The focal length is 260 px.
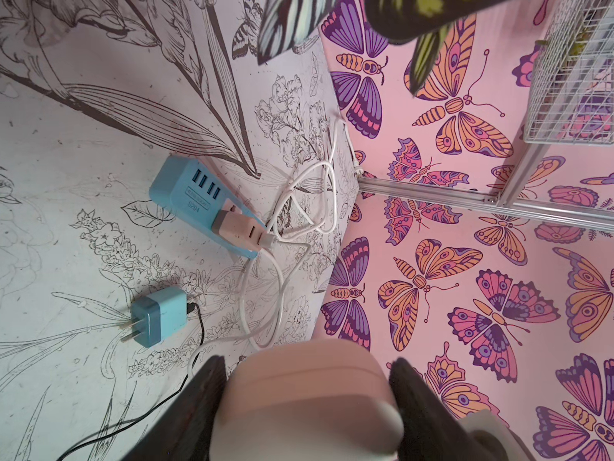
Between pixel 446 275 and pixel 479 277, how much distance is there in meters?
0.07

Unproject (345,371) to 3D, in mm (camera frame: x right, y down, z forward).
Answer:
(12, 41, 81)

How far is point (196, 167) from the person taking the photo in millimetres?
253

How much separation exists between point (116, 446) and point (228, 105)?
36.5 centimetres

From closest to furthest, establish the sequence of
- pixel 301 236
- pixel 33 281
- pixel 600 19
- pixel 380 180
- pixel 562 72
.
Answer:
pixel 33 281 < pixel 600 19 < pixel 562 72 < pixel 301 236 < pixel 380 180

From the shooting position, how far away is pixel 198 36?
0.851 ft

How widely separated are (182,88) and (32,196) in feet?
0.49

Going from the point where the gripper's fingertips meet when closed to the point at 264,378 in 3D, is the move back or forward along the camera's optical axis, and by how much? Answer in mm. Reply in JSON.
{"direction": "back", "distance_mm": 17}

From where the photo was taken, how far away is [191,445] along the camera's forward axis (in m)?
0.07

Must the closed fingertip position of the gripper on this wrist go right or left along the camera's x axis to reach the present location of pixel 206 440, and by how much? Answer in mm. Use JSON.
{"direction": "left", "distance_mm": 31}

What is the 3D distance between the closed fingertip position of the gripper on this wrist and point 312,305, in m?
0.60

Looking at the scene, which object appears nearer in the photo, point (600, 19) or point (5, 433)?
point (5, 433)

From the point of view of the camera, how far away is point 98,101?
7.82 inches

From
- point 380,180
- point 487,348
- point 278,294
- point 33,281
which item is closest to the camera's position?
point 33,281

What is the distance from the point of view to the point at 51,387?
0.688 feet

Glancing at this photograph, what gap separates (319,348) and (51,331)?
0.23 m

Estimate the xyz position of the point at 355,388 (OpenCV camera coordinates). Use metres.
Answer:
(0.014, 0.043, 0.076)

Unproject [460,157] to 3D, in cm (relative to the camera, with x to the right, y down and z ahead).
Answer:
(38.9, -17.4, 65.2)

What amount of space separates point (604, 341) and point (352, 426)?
75.2 cm

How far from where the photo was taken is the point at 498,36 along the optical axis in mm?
411

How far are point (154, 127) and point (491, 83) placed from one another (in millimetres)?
567

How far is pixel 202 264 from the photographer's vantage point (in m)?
0.32

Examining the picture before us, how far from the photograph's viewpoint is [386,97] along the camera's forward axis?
0.57 metres

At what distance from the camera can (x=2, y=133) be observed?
0.524 ft

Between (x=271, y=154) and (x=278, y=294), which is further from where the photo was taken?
(x=278, y=294)

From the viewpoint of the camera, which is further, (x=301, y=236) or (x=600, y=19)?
(x=301, y=236)

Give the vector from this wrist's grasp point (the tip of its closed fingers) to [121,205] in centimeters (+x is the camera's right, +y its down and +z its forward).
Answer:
(-16.4, -7.0, 13.2)
